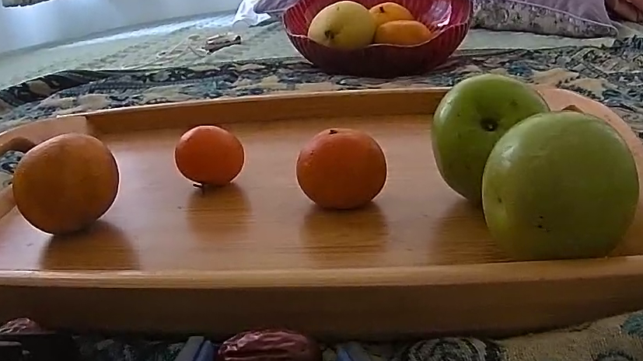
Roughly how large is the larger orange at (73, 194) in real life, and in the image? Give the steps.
Actual size ≈ 4.4 cm
Opposite edges: (39, 143), (92, 222)
Apparent size = √((92 - 39)² + (222 - 143)²) = 95 px
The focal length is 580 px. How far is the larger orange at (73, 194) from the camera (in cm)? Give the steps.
Depth = focal length · actual size / apparent size = 580 · 4.4 / 95 = 26.9 cm
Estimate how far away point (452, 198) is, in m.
0.26
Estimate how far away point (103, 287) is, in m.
0.19
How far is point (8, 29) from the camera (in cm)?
175.6
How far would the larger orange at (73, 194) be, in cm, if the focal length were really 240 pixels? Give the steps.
Depth = focal length · actual size / apparent size = 240 · 4.4 / 95 = 11.1 cm
